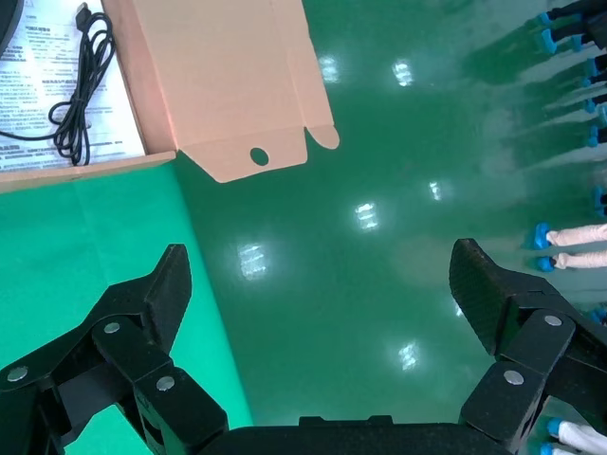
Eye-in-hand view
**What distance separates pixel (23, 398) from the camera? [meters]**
0.079 metres

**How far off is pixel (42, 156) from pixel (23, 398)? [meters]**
0.343 metres

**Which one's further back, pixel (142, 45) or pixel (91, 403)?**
pixel (142, 45)

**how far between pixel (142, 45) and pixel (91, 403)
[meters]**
0.373 metres

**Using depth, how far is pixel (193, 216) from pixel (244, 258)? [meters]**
0.094 metres

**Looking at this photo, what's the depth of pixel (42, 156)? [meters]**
0.357 metres

